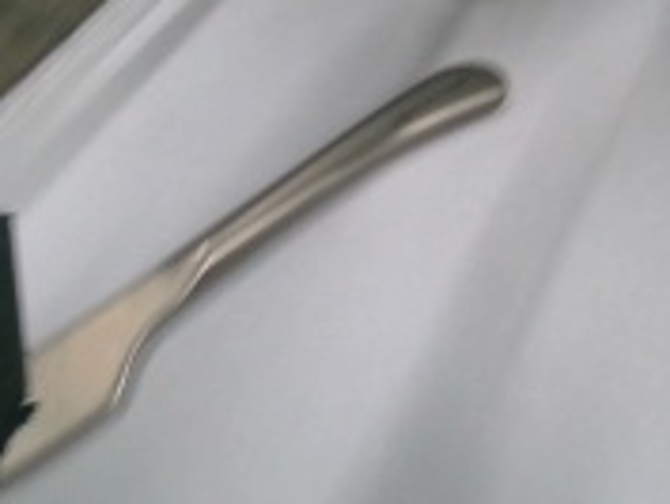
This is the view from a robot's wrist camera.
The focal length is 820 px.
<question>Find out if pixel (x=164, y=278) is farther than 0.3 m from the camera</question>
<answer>No.</answer>
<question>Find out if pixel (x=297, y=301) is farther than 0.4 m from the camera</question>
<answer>No.</answer>
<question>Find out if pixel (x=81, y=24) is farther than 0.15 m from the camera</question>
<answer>Yes.</answer>
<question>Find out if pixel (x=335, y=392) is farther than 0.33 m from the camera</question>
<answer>No.</answer>
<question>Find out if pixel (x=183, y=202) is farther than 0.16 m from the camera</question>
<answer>Yes.</answer>
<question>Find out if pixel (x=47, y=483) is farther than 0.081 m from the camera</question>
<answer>Yes.</answer>
